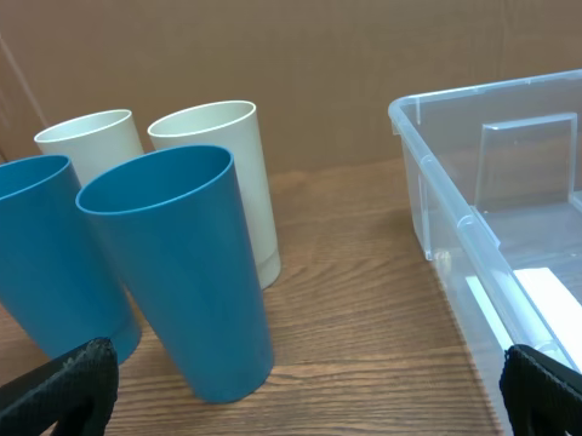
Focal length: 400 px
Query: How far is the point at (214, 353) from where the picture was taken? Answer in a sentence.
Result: Its depth is about 0.254 m.
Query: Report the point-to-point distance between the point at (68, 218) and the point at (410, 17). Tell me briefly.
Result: Roughly 0.466 m.
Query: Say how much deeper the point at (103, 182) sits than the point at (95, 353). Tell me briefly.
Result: By about 0.162 m.
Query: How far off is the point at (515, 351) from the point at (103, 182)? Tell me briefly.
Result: 0.239 m or so.
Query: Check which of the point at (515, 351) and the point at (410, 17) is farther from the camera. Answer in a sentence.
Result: The more distant is the point at (410, 17).
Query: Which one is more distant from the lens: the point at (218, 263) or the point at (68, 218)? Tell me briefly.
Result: The point at (68, 218), by depth.
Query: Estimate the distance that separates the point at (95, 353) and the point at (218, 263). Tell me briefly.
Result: Somewhere around 0.138 m.
